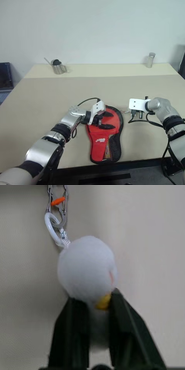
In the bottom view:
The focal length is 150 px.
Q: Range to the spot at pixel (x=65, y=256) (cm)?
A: Approx. 7.5 centimeters.
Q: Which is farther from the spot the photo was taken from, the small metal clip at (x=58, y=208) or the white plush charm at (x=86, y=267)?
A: The small metal clip.
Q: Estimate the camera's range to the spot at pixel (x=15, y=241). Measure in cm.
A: Approx. 9.2 centimeters.
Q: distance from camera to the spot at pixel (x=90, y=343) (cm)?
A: Approx. 7.3 centimeters.
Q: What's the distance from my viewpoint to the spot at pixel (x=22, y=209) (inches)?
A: Approx. 3.6 inches.
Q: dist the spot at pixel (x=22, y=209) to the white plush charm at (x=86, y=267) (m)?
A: Approx. 0.060 meters.
